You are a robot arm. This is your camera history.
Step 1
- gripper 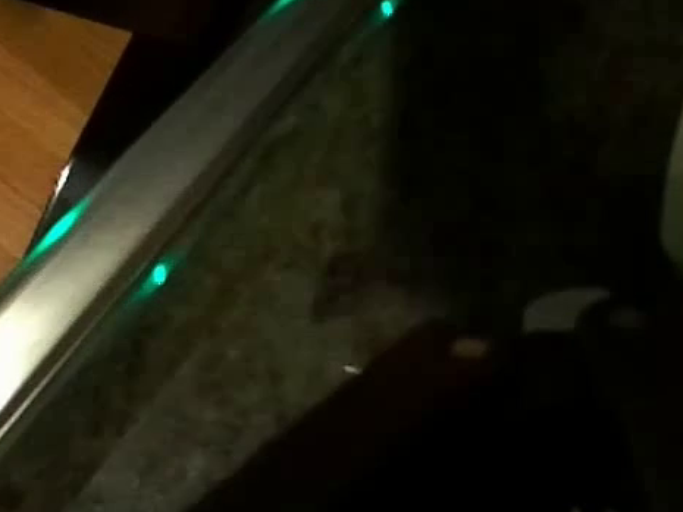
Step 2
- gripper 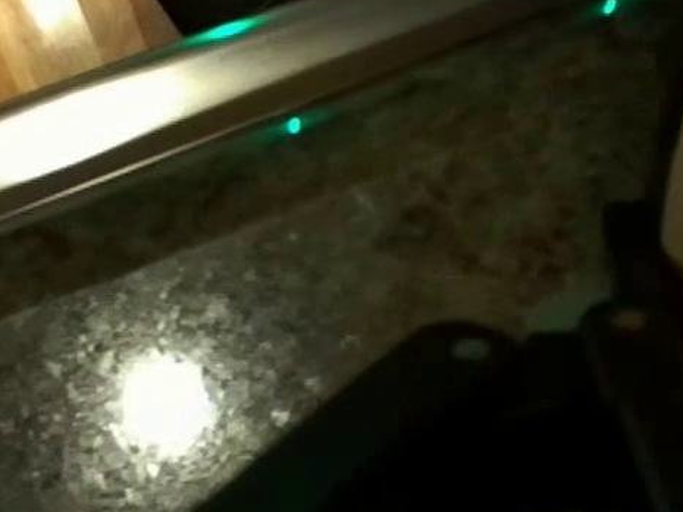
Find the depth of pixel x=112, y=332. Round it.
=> ~21 cm
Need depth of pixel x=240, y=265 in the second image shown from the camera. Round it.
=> ~20 cm
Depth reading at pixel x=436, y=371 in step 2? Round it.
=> ~12 cm
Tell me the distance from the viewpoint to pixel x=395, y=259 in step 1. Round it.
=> ~18 cm
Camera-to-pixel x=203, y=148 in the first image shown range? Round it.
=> ~23 cm
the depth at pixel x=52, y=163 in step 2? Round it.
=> ~26 cm
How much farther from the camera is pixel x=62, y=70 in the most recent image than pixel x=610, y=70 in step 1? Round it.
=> 103 cm
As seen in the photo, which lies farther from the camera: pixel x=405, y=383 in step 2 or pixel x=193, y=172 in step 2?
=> pixel x=193, y=172 in step 2
